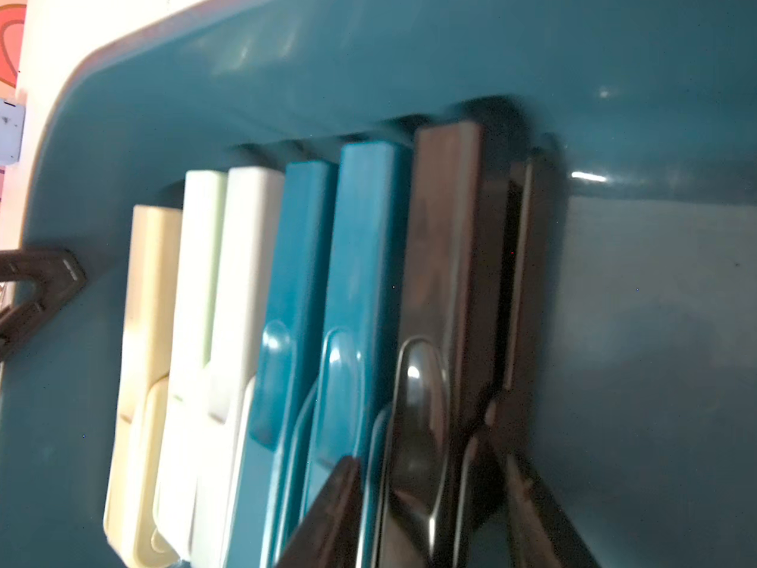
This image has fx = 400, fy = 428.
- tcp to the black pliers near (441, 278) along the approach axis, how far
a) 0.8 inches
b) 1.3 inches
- a
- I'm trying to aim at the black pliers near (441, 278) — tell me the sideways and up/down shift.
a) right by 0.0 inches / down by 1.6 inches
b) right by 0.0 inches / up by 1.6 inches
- b
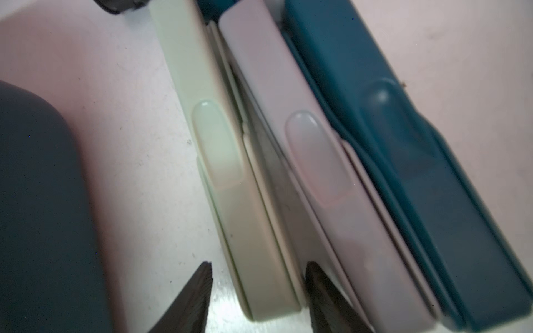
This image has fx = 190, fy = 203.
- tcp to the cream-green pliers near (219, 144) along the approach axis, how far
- 0.4 inches
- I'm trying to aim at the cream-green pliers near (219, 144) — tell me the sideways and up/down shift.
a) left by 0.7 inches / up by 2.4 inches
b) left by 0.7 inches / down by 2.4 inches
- a
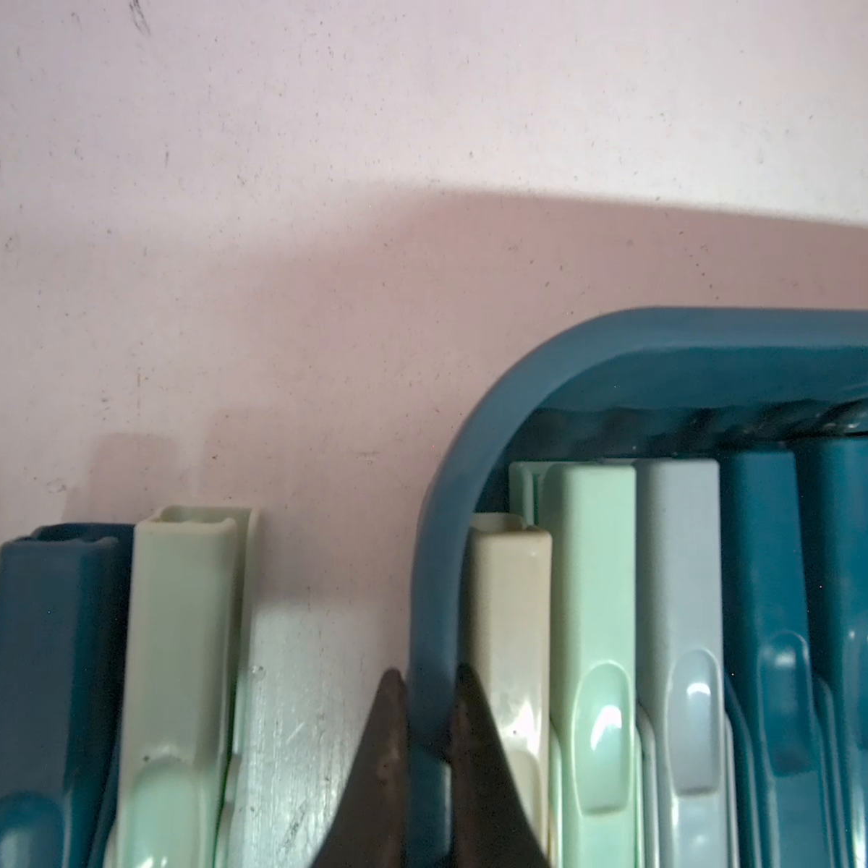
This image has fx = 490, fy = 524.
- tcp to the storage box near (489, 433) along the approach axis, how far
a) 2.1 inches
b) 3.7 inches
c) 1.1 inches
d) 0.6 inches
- d
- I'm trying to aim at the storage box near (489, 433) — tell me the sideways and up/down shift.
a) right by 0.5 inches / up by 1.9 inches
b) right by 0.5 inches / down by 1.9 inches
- a
